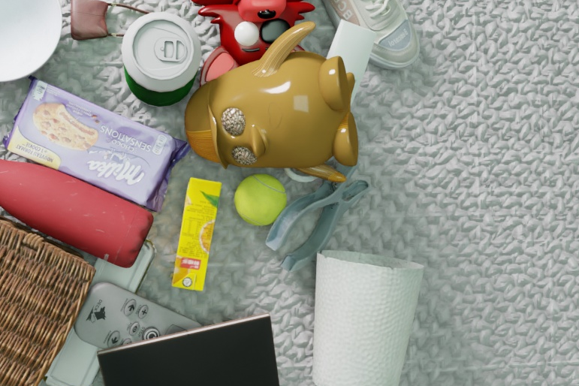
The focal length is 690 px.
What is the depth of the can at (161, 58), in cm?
81.1
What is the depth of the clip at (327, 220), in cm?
85.9
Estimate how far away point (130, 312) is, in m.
0.825
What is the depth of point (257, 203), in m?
0.831
